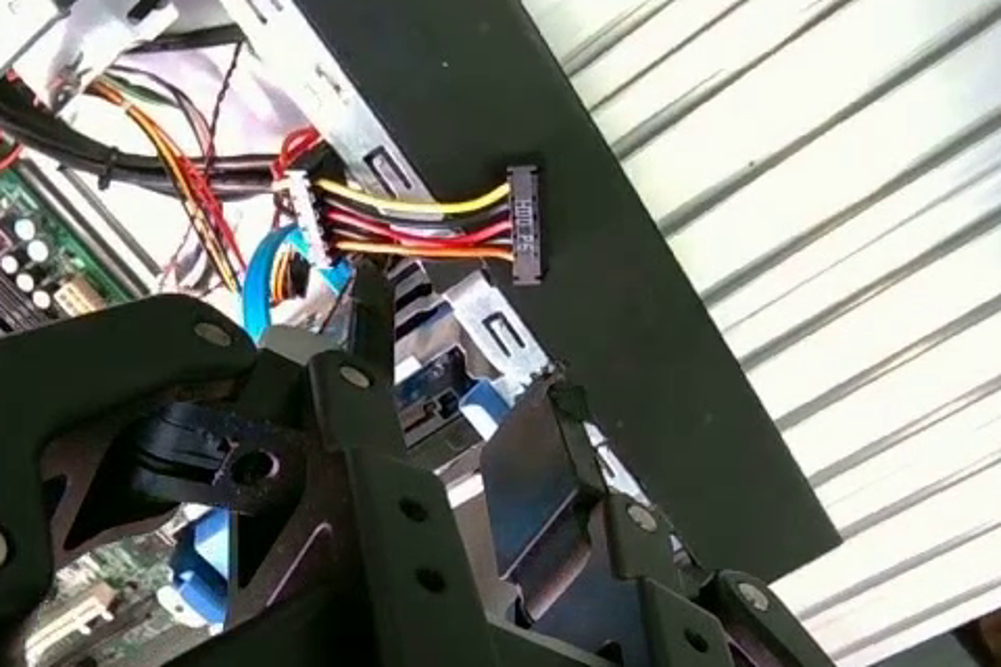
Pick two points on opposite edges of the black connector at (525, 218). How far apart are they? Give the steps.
Actual size ≈ 2.4 cm
Edges: (522, 165), (529, 284)
Apparent size = √((529 - 522)² + (284 - 165)²) = 119 px
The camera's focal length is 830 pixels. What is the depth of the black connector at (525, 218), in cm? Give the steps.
Distance = focal length × actual size / apparent size = 830 × 2.4 / 119 = 16.7 cm
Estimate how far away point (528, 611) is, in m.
0.12
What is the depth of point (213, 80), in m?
0.33
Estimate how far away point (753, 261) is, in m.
0.36
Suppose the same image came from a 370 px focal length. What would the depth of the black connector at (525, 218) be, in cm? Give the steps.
Distance = focal length × actual size / apparent size = 370 × 2.4 / 119 = 7.5 cm
